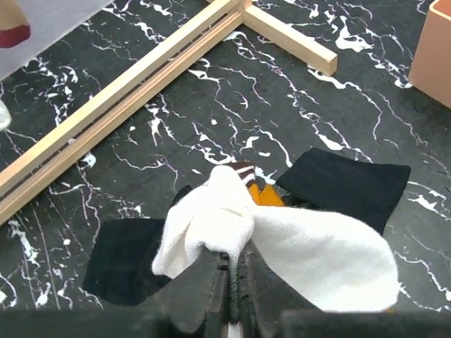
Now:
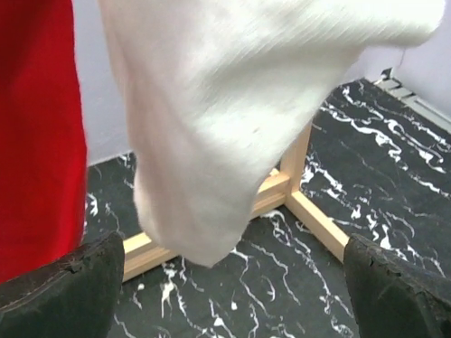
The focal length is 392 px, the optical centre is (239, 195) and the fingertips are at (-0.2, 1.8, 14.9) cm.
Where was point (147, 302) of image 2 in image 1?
[141, 138]
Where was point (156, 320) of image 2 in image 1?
[151, 149]
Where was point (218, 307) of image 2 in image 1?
[200, 126]
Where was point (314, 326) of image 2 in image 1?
[285, 119]
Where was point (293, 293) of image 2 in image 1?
[263, 98]
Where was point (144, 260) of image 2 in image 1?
[126, 105]
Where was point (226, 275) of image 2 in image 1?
[202, 99]
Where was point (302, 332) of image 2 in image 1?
[275, 126]
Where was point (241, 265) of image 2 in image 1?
[214, 87]
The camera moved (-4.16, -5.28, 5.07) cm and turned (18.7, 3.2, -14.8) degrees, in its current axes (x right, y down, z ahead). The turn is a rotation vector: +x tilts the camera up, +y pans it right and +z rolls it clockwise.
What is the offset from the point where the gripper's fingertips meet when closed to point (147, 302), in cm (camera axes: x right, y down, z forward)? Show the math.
In image 1: (141, 138)
Lens distortion: small
Without the rotation = (141, 138) rotated by (-18.7, -3.2, 14.8) degrees = (119, 239)
Disparity in y = 239 - 302 = -63 px
Pixels from centre = 239 - 195 = 44 px
Depth = (focal length * move down - pixels from centre * move ahead) / disparity = (392 * (-5.28) - 44 * 5.07) / (-63) = (-2069.76 - 223.08) / (-63) = -2292.84 / (-63) = 36.4 cm
Right of the camera = (x - centre x) * depth / focal length = (147 - 239) * 36.4 / 392 = -8.5 cm
Down from the camera = (y - centre y) * depth / focal length = (302 - 195) * 36.4 / 392 = 9.9 cm
From the fingertips = (right, down, depth) - fingertips = (-8.5, 9.9, 36.4) - (-0.2, 1.8, 14.9) = (-8.3, 8.1, 21.5) cm
Is that point where the fingertips would close? no
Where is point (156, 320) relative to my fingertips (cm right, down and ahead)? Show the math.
In image 1: (151, 149)
Lens distortion: small
Without the rotation = (151, 149) rotated by (-18.7, -3.2, 14.8) degrees = (125, 253)
Disparity in y = 253 - 320 = -67 px
Pixels from centre = 253 - 195 = 58 px
Depth = (focal length * move down - pixels from centre * move ahead) / disparity = (392 * (-5.28) - 58 * 5.07) / (-67) = (-2069.76 - 294.06) / (-67) = -2363.82 / (-67) = 35.3 cm
Right of the camera = (x - centre x) * depth / focal length = (156 - 239) * 35.3 / 392 = -7.5 cm
Down from the camera = (y - centre y) * depth / focal length = (320 - 195) * 35.3 / 392 = 11.3 cm
From the fingertips = (right, down, depth) - fingertips = (-7.5, 11.3, 35.3) - (-0.2, 1.8, 14.9) = (-7.3, 9.5, 20.4) cm
Is that point where the fingertips would close? no
